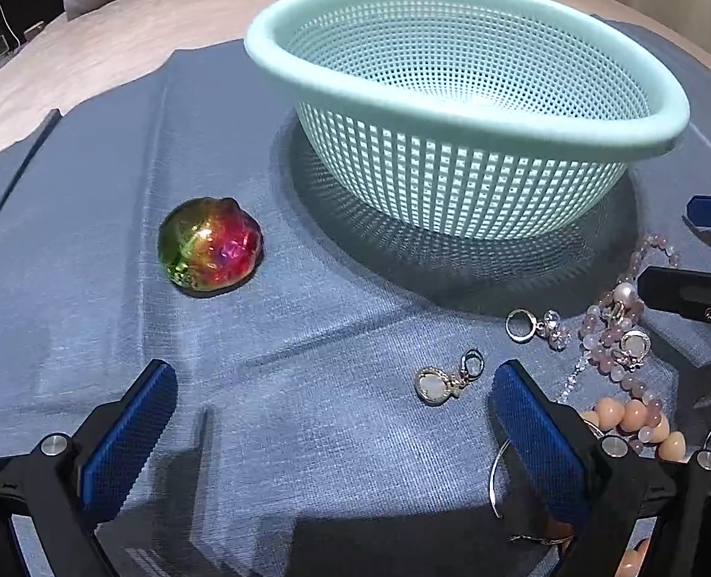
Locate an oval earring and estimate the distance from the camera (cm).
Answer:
(438, 382), 13.4 cm

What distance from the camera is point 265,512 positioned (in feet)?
0.360

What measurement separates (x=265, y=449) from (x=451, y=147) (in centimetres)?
11.0

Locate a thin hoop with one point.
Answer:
[492,495]

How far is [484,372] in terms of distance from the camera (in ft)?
0.445

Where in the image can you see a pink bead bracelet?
(616,348)

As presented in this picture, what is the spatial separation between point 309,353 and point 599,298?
4.97 inches

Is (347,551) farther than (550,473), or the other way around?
(347,551)

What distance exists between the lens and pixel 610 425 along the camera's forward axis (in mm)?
113

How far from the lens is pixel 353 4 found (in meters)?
0.189

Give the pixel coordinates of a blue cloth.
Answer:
(270, 367)

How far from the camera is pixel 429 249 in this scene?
0.167 m

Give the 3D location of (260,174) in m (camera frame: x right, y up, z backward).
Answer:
(-0.050, 0.060, -0.196)

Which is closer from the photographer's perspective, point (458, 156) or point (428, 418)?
point (458, 156)

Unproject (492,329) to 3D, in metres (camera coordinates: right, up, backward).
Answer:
(0.053, -0.016, -0.146)

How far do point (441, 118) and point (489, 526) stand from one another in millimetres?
123

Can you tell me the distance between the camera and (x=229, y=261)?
0.154 m

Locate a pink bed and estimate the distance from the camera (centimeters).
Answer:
[93,51], 41.5 centimeters

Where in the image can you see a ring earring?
[521,326]

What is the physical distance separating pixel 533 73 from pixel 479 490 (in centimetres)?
24.0

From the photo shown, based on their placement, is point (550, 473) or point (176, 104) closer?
point (550, 473)

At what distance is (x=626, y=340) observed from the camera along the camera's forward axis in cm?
13.6

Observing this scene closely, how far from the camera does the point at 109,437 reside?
0.070m
